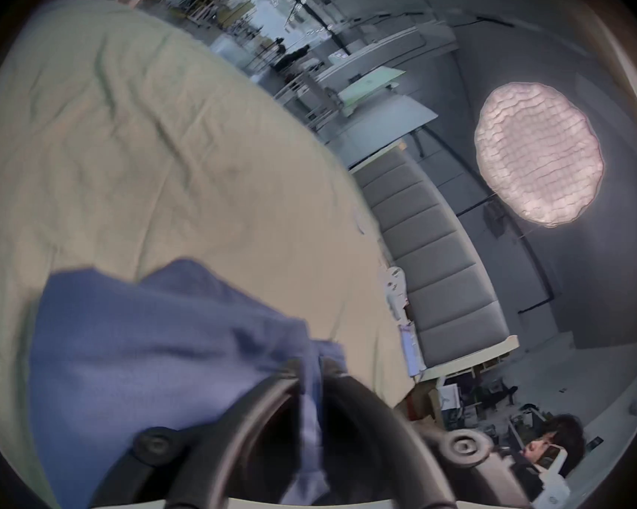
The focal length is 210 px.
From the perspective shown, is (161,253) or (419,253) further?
(419,253)

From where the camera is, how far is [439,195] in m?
0.866

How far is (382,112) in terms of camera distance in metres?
2.875

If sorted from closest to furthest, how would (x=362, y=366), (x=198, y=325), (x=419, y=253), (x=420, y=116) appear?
(x=198, y=325) < (x=362, y=366) < (x=419, y=253) < (x=420, y=116)

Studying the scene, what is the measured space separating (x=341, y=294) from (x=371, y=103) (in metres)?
4.117

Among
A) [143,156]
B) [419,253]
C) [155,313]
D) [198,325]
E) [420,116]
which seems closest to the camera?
[155,313]

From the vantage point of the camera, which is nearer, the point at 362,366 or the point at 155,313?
the point at 155,313

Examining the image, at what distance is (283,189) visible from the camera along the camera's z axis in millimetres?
372

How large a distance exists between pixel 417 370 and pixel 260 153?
717 mm

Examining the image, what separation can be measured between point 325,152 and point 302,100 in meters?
5.355

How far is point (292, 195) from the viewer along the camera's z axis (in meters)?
0.392

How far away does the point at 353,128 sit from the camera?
314.2 cm

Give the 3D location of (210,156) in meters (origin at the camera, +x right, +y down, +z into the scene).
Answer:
(-0.142, -0.132, 0.240)

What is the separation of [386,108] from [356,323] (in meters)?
3.703

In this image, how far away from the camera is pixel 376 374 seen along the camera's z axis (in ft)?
1.086

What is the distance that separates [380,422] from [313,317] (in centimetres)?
21.1

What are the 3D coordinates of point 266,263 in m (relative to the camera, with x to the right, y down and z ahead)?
(-0.060, 0.011, 0.242)

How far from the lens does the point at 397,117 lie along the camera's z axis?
2596mm

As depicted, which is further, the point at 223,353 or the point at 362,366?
the point at 362,366

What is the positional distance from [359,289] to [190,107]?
47.0 centimetres

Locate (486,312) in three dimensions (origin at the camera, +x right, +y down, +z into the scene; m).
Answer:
(0.615, 0.199, 0.598)

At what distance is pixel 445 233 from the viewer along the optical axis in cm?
78.6

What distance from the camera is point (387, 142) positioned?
2488 mm
